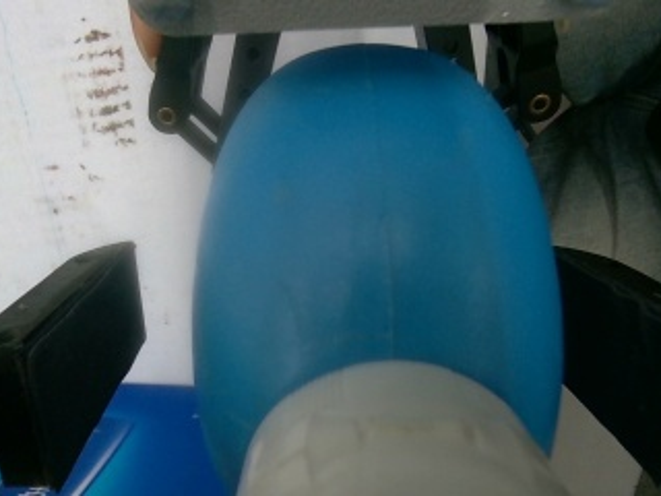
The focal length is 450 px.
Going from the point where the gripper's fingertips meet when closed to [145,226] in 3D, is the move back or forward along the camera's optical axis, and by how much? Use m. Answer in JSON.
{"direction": "forward", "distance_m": 0.197}

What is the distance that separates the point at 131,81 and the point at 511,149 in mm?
276

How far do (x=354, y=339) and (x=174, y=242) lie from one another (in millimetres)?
275

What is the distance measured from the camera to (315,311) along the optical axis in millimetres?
66

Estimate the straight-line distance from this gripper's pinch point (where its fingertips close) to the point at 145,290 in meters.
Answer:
0.255

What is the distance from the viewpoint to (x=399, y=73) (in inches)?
3.16

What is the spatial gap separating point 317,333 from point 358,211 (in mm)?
19

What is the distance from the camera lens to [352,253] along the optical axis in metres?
0.067

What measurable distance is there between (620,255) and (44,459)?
0.479 meters

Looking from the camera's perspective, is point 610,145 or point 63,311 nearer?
point 63,311

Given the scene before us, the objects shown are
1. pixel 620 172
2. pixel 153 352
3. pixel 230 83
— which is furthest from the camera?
pixel 620 172

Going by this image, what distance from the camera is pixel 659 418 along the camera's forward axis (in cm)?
7.1

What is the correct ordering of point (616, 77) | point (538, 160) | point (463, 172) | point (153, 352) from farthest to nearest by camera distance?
1. point (538, 160)
2. point (616, 77)
3. point (153, 352)
4. point (463, 172)

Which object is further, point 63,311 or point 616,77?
point 616,77

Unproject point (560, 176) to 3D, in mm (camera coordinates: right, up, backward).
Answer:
(229, 71, -469)

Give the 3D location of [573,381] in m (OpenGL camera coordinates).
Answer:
(0.045, -0.025, -0.087)

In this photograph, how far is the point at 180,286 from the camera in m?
0.325

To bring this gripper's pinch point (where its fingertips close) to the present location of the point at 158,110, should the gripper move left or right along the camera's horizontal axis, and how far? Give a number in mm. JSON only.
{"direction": "left", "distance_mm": 45}

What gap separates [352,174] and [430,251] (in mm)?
17

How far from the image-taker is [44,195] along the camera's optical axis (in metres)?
0.305

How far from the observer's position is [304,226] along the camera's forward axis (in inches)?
2.69

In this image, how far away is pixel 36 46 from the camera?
0.897ft

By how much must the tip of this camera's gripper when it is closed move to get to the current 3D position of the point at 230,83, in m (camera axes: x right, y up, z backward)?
(-0.026, 0.050, -0.001)

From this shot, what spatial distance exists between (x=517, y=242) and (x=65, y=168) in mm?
321

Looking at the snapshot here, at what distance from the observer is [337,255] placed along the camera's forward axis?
67 millimetres

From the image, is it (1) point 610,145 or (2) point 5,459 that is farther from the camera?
(1) point 610,145

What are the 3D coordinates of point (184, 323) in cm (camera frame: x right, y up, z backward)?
(-11.2, -5.8, -33.5)
